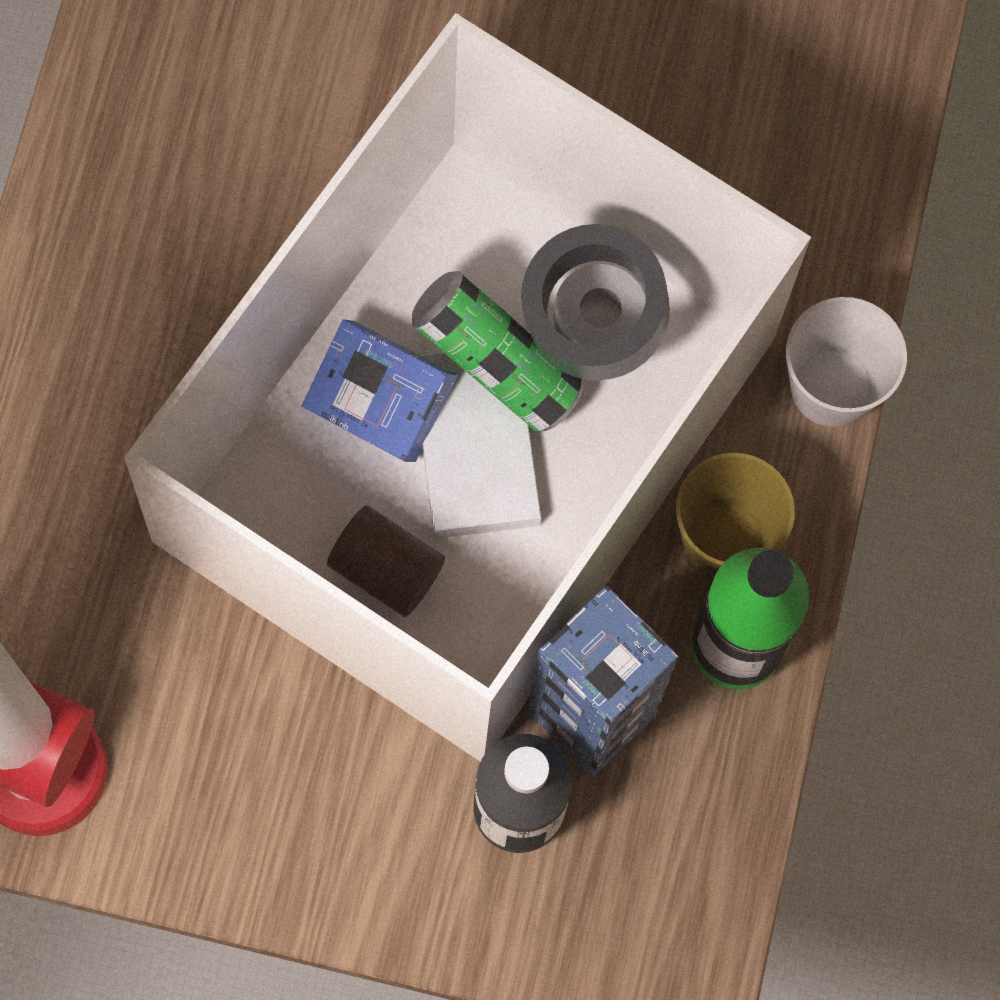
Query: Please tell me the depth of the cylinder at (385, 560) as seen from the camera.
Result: 7.0 feet
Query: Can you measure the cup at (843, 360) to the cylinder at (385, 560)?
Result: 1.3 feet
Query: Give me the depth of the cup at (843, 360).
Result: 7.3 feet
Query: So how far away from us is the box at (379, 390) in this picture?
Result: 7.1 feet
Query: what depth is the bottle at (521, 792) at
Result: 6.5 feet
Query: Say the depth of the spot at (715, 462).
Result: 7.0 feet
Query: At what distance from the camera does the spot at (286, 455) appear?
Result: 7.2 feet
